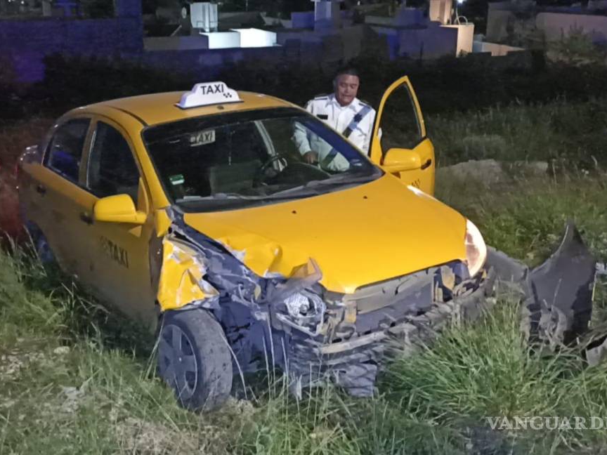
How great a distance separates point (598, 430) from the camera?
3.17 m

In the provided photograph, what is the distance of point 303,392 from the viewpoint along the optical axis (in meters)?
3.44

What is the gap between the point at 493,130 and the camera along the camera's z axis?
11.0m

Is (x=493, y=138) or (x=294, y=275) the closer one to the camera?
(x=294, y=275)

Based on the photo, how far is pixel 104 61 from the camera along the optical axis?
20802 mm

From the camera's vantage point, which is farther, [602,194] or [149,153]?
[602,194]

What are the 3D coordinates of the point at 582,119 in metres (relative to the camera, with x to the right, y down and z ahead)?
(4.49, -1.74, 11.53)

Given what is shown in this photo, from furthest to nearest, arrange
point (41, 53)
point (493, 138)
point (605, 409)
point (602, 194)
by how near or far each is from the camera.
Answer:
point (41, 53), point (493, 138), point (602, 194), point (605, 409)

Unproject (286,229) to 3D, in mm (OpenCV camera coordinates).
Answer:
(-90, 9, 3620)

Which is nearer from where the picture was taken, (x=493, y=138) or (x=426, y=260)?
(x=426, y=260)

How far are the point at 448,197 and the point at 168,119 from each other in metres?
3.51

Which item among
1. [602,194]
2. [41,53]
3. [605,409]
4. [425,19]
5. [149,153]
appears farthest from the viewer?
[425,19]

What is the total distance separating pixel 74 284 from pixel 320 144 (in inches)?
77.6

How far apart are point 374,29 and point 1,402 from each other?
26415mm

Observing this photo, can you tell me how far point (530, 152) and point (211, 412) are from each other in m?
7.25

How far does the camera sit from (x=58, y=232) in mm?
4844

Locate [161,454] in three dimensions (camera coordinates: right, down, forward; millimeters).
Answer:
(-658, 1052, 3202)

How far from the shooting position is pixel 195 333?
3.52m

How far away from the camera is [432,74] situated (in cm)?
2294

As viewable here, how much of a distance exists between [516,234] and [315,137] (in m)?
2.08

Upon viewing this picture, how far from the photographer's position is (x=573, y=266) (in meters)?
4.28

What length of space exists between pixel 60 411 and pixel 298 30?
2757 centimetres

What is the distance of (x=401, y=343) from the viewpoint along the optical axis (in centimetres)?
341
